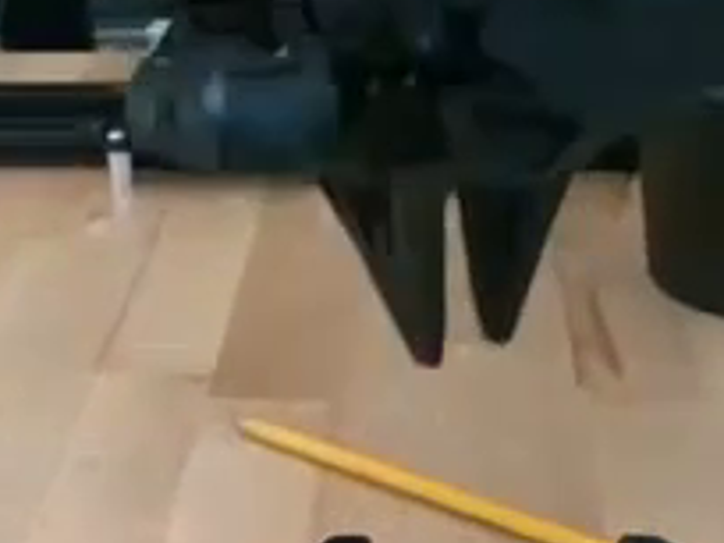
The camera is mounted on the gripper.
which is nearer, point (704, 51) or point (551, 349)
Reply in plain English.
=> Point (704, 51) is in front.
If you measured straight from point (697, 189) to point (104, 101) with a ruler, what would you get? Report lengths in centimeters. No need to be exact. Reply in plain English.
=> Best guess: 36 cm.
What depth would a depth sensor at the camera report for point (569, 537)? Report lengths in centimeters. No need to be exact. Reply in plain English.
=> Somewhere near 36 cm.
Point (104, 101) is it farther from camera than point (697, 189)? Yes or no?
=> yes
